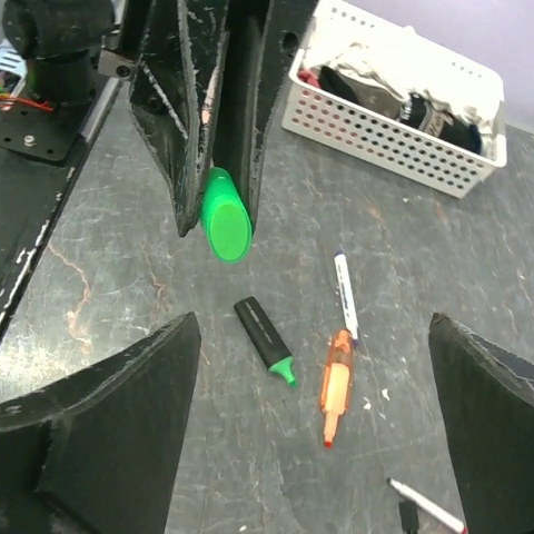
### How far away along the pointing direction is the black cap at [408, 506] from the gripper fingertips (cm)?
Approx. 2.5 cm.

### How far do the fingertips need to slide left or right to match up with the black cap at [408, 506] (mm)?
From here, 82 mm to the right.

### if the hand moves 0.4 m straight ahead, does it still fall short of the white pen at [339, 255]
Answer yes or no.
No

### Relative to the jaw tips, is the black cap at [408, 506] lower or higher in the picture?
The black cap at [408, 506] is lower in the picture.

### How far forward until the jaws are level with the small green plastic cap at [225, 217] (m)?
The small green plastic cap at [225, 217] is 0.038 m ahead.

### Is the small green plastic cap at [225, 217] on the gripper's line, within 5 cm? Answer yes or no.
Yes

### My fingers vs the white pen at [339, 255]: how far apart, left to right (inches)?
My estimate is 1.0 in to the right.

